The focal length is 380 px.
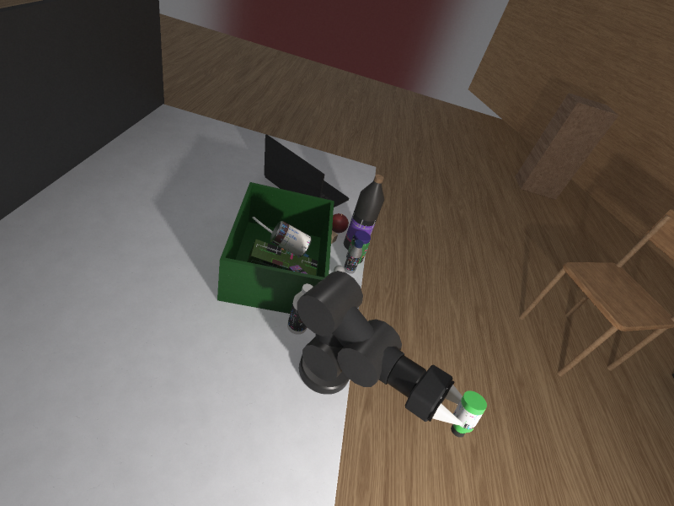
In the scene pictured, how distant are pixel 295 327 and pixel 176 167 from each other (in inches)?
36.03

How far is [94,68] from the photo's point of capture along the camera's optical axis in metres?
1.384

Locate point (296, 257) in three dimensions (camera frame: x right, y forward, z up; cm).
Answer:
(-12.7, 122.1, -1.5)

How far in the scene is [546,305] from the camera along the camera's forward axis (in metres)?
2.502

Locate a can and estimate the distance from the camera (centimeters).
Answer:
(291,239), 116.1 centimeters

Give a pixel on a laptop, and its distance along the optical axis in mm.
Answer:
(296, 174), 1518 mm

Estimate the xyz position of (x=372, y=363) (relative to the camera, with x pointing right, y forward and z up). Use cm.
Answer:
(7.9, 84.2, -24.3)

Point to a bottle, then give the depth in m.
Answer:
[354, 257], 1.313 m

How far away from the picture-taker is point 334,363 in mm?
911

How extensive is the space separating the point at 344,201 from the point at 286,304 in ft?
2.236

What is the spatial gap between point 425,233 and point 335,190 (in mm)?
1245

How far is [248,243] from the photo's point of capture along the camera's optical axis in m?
1.348

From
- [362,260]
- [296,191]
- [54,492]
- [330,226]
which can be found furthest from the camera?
[296,191]

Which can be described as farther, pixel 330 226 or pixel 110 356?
pixel 330 226

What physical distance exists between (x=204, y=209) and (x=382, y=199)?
66.0 cm

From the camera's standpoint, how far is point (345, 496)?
1.400 meters

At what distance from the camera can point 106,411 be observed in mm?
850

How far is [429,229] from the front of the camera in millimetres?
2820

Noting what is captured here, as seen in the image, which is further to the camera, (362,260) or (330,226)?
(362,260)

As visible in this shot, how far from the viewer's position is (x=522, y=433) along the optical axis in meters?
1.768
